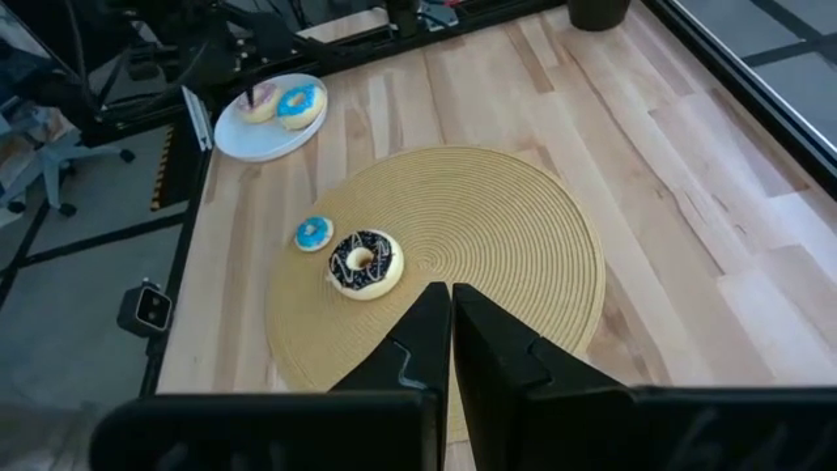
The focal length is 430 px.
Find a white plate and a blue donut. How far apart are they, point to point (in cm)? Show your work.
White plate: at (254, 143), depth ≈ 66.2 cm
Blue donut: at (292, 109), depth ≈ 64.8 cm
Difference across the image ≈ 8.0 cm
Depth difference = 66.2 - 64.8 = 1.4 cm
Total distance = sqrt(difference across the image^2 + depth difference^2) = sqrt(8.0^2 + 1.4^2) = 8.1 cm
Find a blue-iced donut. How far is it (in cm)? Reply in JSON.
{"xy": [315, 230], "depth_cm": 52.0}
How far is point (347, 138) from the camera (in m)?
0.634
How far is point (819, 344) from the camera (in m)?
0.340
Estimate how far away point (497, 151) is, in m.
0.543
